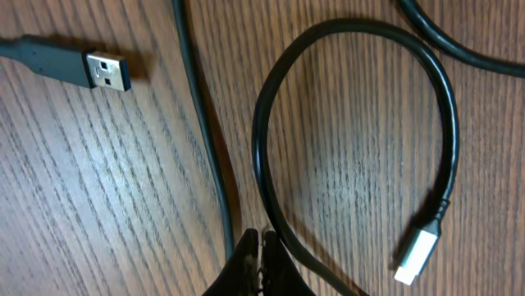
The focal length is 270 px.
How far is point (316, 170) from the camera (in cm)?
11.4
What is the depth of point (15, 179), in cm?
11.4
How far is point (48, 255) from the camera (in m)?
0.12
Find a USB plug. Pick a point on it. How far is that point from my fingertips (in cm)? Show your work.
Where the fingertips would meet: at (260, 243), depth ≈ 9.5 cm
USB plug: at (88, 68), depth ≈ 9.6 cm
Forward = object depth − fingertip depth = 9.6 − 9.5 = 0.1 cm
Right of the fingertips ≈ -6.3 cm
Down from the fingertips ≈ -6.3 cm
Straight-line distance = √(forward² + right² + down²) = √(0.1² + (-6.3)² + (-6.3)²) = 8.9 cm
